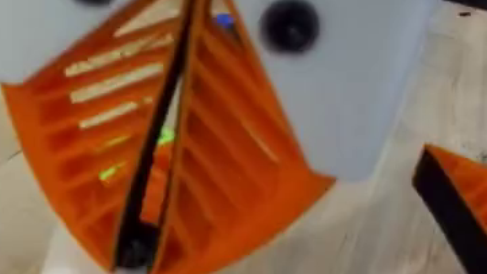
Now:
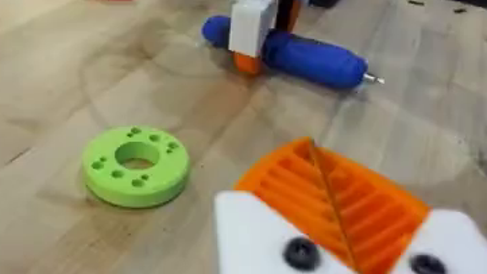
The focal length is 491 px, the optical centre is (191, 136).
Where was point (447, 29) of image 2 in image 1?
[451, 31]
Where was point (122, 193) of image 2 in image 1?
hidden
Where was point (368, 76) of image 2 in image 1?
hidden
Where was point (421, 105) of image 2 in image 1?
[425, 108]
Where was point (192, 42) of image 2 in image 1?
hidden
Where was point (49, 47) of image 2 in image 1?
hidden
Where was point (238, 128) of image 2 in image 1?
hidden
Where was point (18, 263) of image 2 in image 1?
[20, 257]
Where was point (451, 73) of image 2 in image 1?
[455, 76]
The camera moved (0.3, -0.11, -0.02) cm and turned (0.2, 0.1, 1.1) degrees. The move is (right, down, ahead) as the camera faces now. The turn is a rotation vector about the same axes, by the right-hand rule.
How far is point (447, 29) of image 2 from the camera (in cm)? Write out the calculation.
Same point in image 1: (451, 31)
Lens distortion: small
Without the rotation = (451, 31) rotated by (-0.2, -0.1, -1.1) degrees = (448, 28)
Shift in x = 448 - 447 = 1 px, too small to triangulate
Estimated depth ~ 75.9 cm
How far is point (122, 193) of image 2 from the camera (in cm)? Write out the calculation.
Same point in image 1: hidden, so can't triangulate
Estimated depth ~ 37.9 cm
